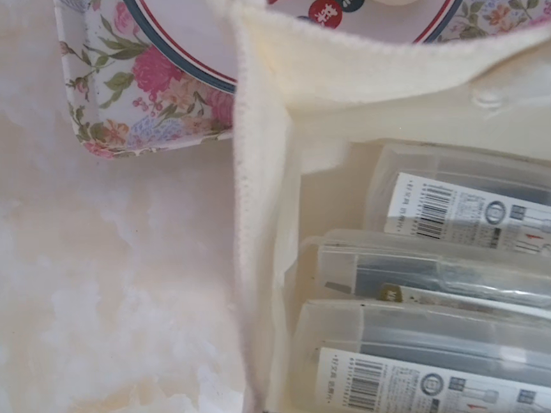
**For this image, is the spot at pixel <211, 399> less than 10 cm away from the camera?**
Nope

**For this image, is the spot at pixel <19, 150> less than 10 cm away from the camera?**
Nope

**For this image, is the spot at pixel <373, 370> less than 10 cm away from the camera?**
Nope

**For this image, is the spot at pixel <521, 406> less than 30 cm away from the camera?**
Yep

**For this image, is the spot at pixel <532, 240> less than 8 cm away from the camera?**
Nope

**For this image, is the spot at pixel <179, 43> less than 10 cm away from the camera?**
Nope

